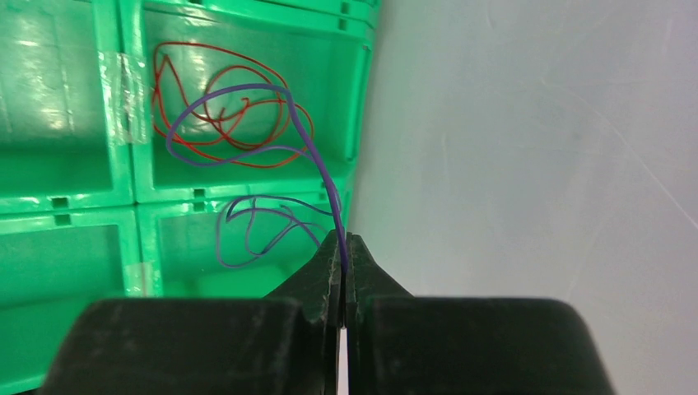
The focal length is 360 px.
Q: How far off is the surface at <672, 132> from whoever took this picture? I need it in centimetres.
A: ~14.4 cm
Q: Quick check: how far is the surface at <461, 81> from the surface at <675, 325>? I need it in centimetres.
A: ~16.8 cm
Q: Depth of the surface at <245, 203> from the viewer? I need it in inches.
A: ~9.8 in
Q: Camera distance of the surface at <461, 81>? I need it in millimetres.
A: ~234 mm
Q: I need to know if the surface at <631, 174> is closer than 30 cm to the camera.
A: Yes
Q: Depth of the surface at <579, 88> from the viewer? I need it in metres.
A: ~0.172 m
